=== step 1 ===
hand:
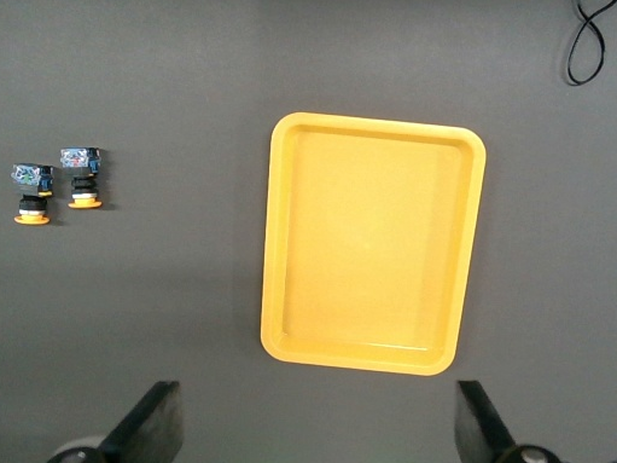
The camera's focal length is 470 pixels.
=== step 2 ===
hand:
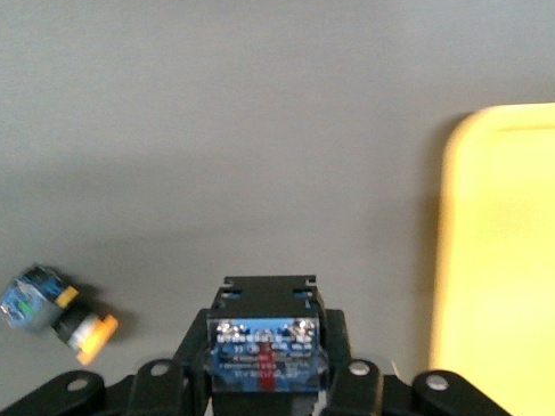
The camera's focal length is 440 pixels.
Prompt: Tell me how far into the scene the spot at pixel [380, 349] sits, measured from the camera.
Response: 38.8 cm.

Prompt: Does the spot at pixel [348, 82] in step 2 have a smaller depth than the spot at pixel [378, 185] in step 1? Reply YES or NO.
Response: YES.

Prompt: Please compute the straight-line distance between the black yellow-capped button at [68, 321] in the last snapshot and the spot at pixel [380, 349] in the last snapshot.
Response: 25.4 cm.

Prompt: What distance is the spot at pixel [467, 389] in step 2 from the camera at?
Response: 10.9 cm.

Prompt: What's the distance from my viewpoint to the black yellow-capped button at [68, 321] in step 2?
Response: 34.0 cm.

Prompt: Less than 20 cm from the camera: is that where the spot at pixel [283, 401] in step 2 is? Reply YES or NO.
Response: YES.

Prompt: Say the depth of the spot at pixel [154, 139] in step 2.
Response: 32.0 cm.

